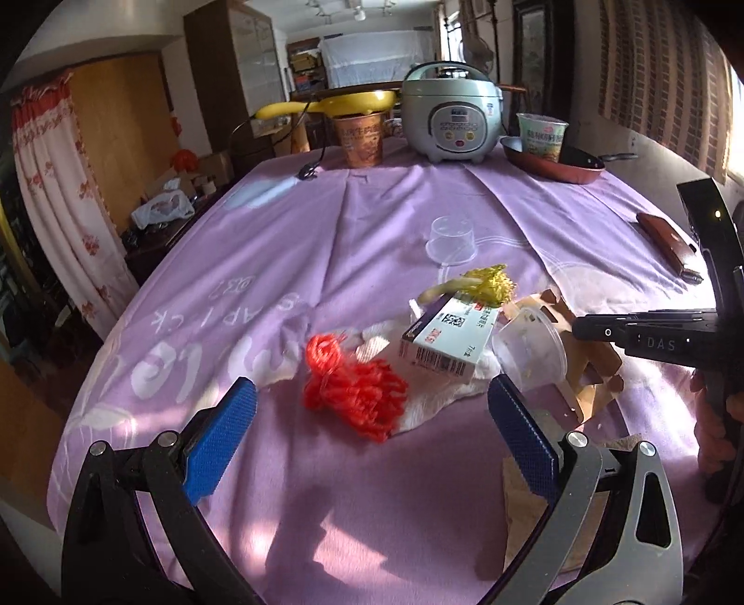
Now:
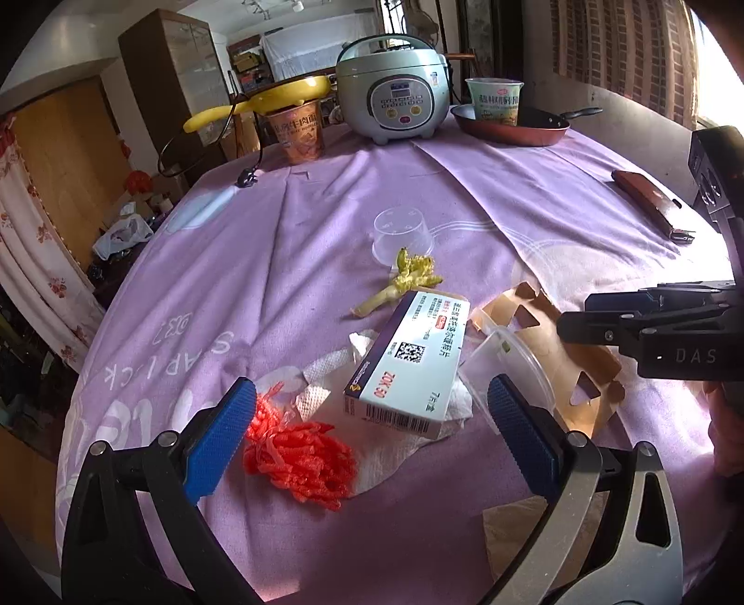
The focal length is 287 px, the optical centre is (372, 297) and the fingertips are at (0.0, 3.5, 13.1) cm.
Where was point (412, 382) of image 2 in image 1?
[454, 337]
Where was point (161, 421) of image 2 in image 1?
[211, 363]
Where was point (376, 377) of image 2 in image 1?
[427, 330]
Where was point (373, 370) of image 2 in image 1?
[425, 326]
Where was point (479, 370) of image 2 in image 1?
[507, 341]
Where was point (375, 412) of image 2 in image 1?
[424, 354]
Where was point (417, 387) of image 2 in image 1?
[458, 341]
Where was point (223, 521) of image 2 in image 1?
[266, 453]
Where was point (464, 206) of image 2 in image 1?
[505, 225]
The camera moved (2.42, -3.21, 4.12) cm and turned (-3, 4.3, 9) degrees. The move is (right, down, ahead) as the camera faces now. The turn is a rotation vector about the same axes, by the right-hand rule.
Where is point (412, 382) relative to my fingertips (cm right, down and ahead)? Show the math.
Same point in image 1: (454, 337)
Lens distortion: small
Without the rotation = (454, 337) rotated by (3, -4.3, -9) degrees = (435, 310)
Disparity in y = 310 - 382 = -72 px
Pixels from centre = 310 - 297 = 13 px
Depth = (focal length · move down - pixels from centre · move ahead) / disparity = (287 · (-3.21) - 13 · 4.12) / (-72) = (-921.27 - 53.56) / (-72) = -974.83 / (-72) = 13.5 cm
Right of the camera ≈ 2.0 cm
Down from the camera ≈ 4.1 cm
From the fingertips = (right, down, depth) - fingertips = (2.0, 4.1, 13.5) - (0.0, 3.5, 13.1) = (2.0, 0.6, 0.4) cm
Is that point where the fingertips would close? yes
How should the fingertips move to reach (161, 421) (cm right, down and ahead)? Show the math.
Same point in image 1: (211, 363)
Lens distortion: too large to triangulate
Depth by eye ≈ 16.8 cm
Right of the camera ≈ -17.0 cm
Down from the camera ≈ 9.9 cm
From the fingertips = (right, down, depth) - fingertips = (-17.0, 9.9, 16.8) - (0.0, 3.5, 13.1) = (-17.0, 6.4, 3.7) cm
Is that point where the fingertips would close? no
